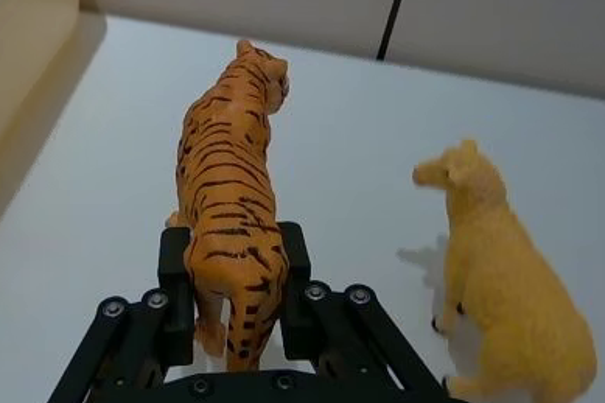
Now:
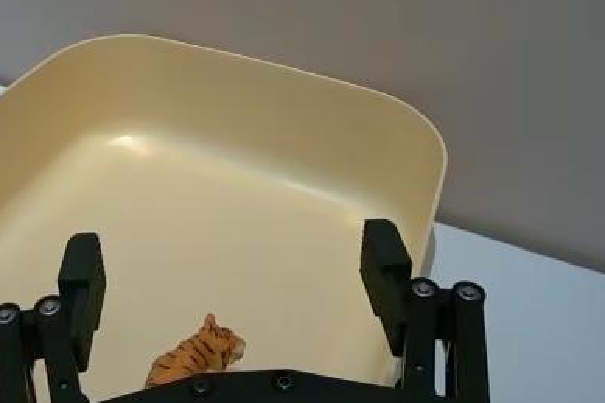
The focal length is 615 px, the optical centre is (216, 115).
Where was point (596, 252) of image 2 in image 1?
[241, 19]
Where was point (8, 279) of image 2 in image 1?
out of view
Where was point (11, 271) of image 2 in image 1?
out of view
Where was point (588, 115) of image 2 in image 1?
out of view
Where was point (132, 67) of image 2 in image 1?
out of view
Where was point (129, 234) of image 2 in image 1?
out of view
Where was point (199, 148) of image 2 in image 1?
out of view
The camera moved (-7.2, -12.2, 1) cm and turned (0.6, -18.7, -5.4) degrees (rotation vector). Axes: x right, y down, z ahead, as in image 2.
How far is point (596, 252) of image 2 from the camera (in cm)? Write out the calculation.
In image 1: (241, 19)
Lens distortion: small
With the camera's turn undone = (241, 19) rotated by (-0.6, 18.7, 5.4) degrees = (462, 32)
Shift in y = 32 − 252 = -220 px
Pixels from centre = 32 − 115 = -83 px
Depth = (focal length × move down − pixels from centre × move ahead) ÷ shift = (615 × (-12.2) − (-83) × 1) ÷ (-220) = (-7503 − (-83)) ÷ (-220) = -7420 ÷ (-220) = 33.7 cm
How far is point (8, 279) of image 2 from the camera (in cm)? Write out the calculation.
In image 1: out of view, so can't triangulate
Depth ≈ 34.9 cm
